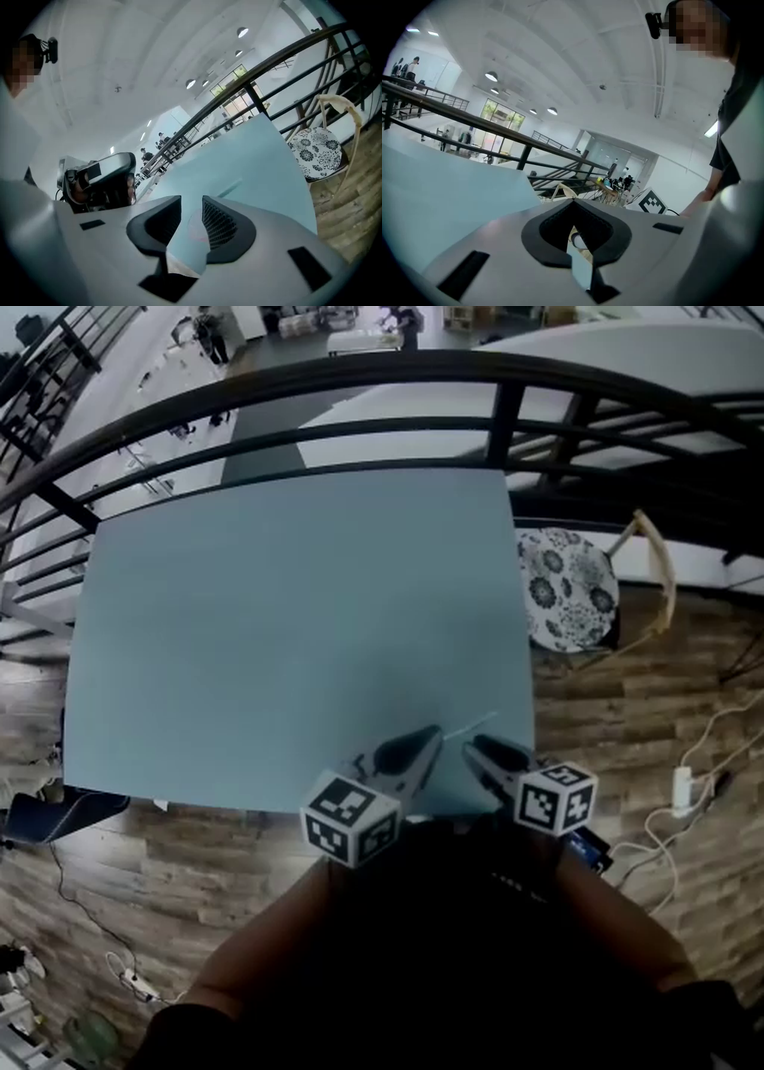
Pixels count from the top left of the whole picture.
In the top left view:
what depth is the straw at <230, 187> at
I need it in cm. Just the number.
31.5
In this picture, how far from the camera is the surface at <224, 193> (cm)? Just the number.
31.5
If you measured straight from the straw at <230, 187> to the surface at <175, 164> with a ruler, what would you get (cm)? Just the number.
97.8
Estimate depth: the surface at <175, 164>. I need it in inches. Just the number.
48.2
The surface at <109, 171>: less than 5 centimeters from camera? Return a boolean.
False
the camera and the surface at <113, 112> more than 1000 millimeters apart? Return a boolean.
True
